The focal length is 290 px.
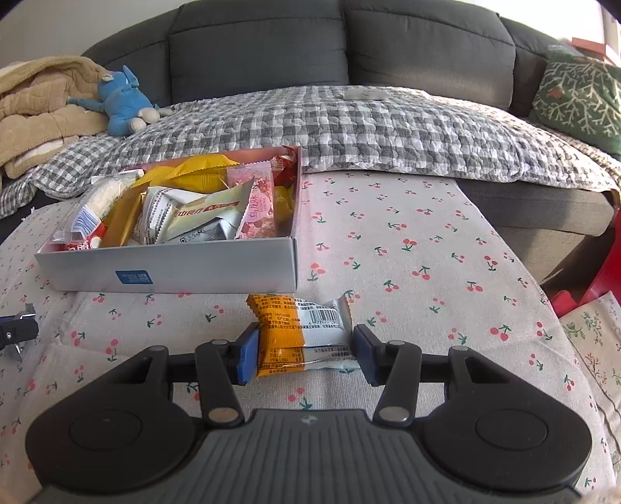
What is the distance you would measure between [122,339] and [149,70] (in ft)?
3.180

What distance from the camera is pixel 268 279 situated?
0.629 feet

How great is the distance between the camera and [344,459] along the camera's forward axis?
0.143ft

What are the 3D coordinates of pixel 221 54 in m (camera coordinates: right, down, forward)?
(-0.259, -0.631, 0.673)

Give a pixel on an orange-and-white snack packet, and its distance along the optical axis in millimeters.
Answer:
(300, 333), 125 millimeters

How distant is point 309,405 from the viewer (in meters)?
0.136

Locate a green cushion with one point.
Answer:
(575, 97)

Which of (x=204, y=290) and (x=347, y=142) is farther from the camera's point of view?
(x=347, y=142)

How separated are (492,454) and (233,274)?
0.176 metres

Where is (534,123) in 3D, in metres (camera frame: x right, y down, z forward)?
(0.711, -0.440, 0.612)

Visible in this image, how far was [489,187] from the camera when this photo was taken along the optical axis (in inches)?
13.57

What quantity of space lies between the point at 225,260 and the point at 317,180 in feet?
0.661

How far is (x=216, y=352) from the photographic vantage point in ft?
0.289

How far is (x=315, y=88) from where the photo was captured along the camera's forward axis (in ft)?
2.121

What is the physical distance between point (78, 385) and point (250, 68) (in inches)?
33.75

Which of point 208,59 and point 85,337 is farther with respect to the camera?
point 208,59

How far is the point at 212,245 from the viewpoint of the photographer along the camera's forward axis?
0.173m

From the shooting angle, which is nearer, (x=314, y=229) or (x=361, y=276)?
(x=361, y=276)

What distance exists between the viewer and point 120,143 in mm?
444
